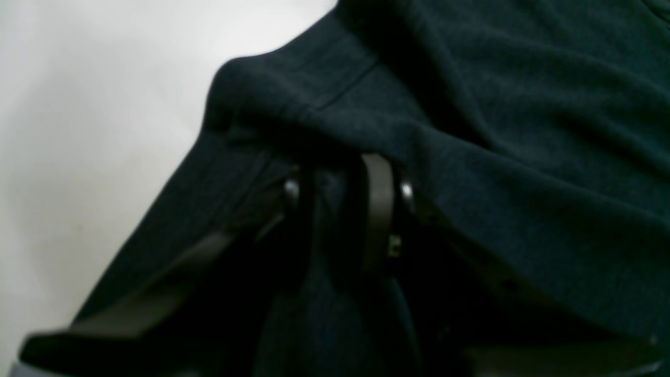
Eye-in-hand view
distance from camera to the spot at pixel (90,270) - 4.6 inches
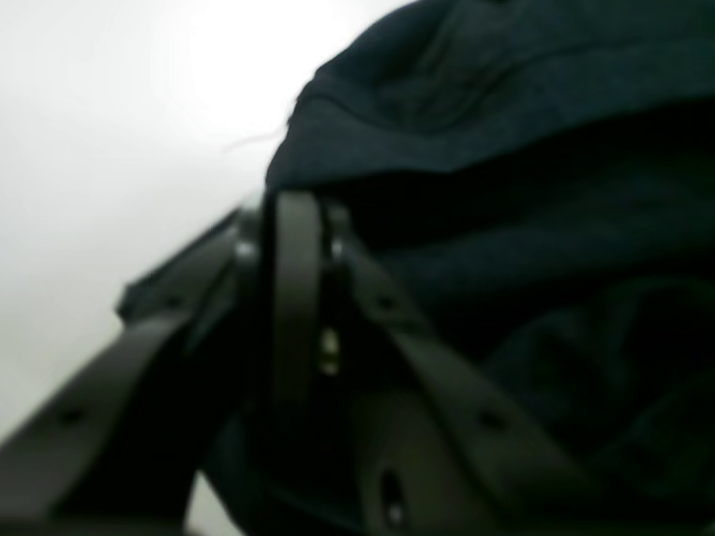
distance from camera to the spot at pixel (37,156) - 7.4 inches
